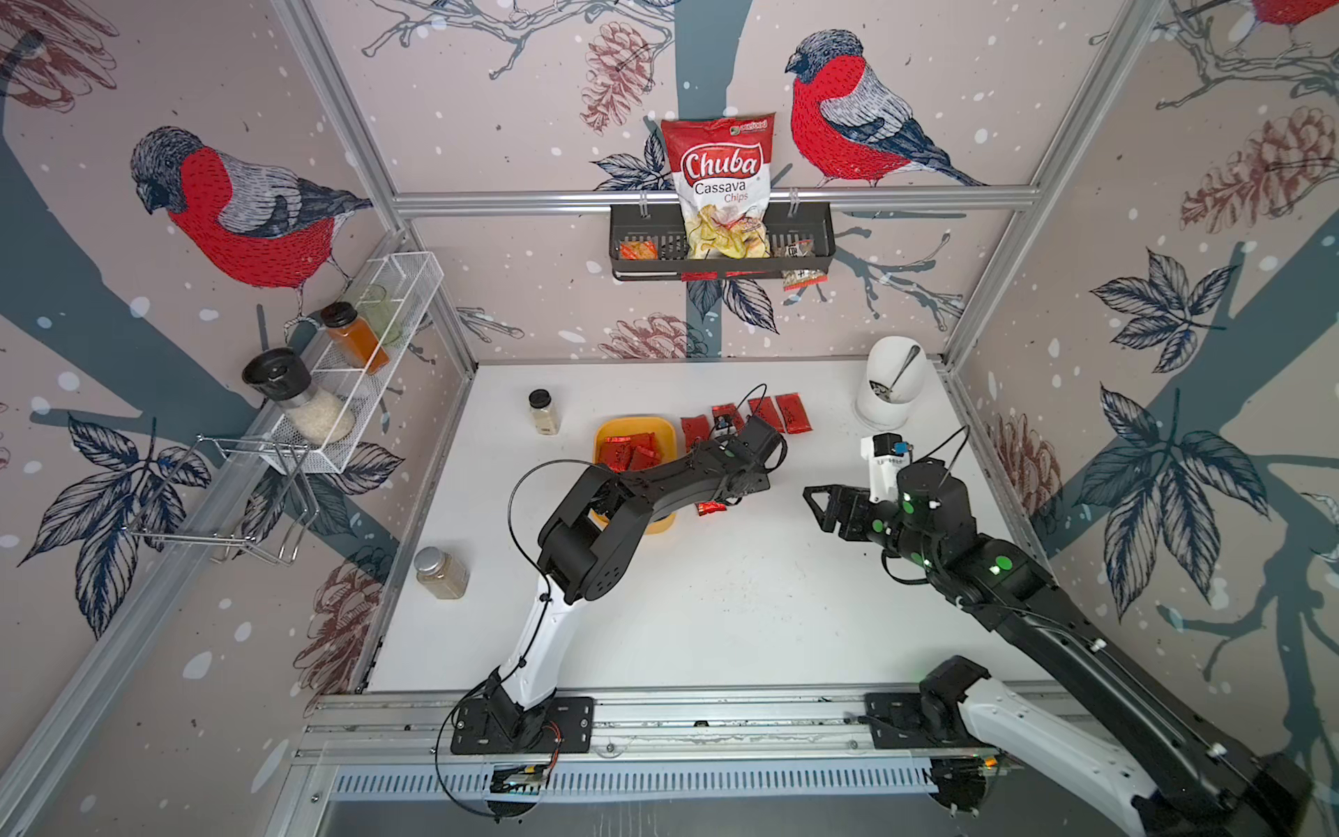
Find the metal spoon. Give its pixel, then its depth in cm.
(884, 393), 110.2 cm
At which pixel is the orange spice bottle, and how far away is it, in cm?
(356, 343), 74.6 cm
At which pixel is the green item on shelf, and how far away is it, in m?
(379, 312), 0.768 m
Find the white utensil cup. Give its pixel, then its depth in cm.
(893, 379), 105.4 cm
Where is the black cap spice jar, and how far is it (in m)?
(545, 416), 1.044 m
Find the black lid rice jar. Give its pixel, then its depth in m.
(324, 420), 0.662 m
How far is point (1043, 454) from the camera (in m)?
0.97
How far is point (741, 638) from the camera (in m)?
0.83
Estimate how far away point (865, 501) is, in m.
0.66
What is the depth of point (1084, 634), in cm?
47.2
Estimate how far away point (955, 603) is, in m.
0.53
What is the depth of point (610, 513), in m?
0.60
